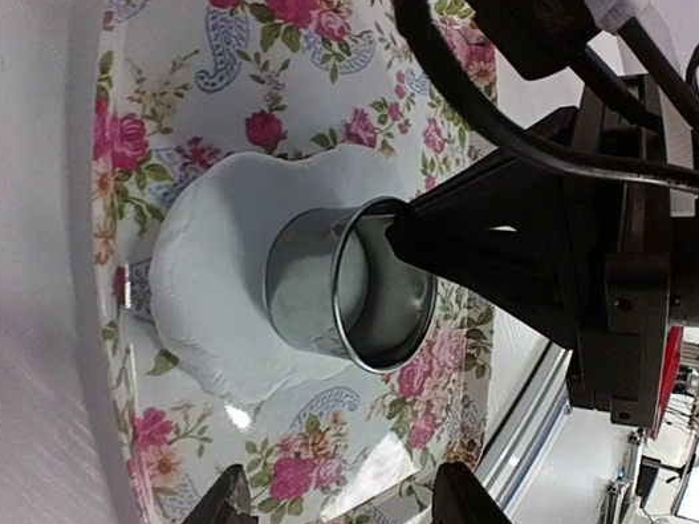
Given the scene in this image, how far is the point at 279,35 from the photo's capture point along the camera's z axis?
16.1cm

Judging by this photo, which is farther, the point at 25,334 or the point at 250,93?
the point at 250,93

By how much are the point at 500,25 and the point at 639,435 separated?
896 mm

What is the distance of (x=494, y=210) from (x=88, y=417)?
14.6cm

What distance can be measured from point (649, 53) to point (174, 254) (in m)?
0.134

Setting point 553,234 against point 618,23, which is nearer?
point 618,23

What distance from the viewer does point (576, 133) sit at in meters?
0.112

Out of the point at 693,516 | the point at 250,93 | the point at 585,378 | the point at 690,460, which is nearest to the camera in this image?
the point at 585,378

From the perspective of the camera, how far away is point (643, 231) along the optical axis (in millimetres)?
81

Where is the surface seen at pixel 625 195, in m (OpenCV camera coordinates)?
(0.066, -0.016, 0.094)

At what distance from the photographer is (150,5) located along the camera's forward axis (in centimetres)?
12.6

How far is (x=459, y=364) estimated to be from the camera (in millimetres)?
264

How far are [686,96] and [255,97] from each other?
13.8 centimetres

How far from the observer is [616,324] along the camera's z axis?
8.7 cm

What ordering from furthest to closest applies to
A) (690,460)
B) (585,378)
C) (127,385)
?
(690,460), (127,385), (585,378)

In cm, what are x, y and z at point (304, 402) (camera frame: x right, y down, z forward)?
(-1.9, 6.0, 18.6)

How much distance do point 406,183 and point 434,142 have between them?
0.032m

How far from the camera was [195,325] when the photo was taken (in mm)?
135

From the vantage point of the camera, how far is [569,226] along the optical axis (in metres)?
0.107

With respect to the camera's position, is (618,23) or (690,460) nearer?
(618,23)

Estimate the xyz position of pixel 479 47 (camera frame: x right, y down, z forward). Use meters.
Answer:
(0.078, -0.128, 0.242)

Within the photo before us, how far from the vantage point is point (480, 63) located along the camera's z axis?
9.57 inches

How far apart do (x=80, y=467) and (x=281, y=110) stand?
150 millimetres
